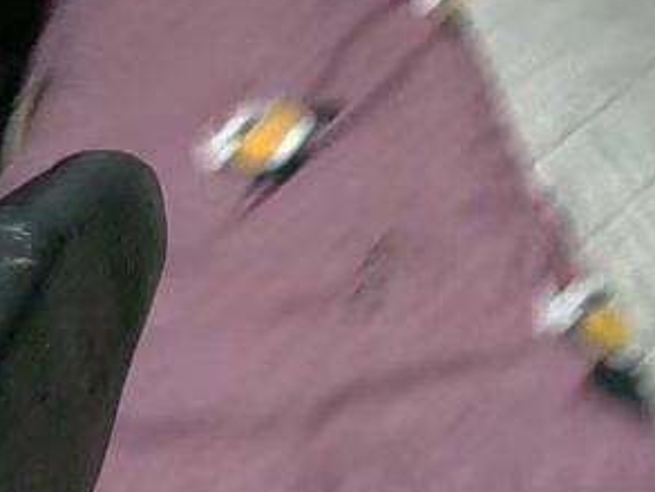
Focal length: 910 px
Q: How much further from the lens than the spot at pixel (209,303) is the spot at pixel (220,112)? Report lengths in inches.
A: 7.5
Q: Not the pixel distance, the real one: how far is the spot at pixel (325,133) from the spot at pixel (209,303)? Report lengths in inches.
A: 8.7
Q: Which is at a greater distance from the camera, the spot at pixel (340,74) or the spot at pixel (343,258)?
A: spot at pixel (340,74)
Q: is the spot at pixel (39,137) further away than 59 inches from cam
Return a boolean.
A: False
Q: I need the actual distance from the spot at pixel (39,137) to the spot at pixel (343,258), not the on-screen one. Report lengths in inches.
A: 12.7
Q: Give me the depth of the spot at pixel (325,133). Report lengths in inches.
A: 30.7
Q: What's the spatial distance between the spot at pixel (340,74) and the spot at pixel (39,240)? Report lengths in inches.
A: 31.4
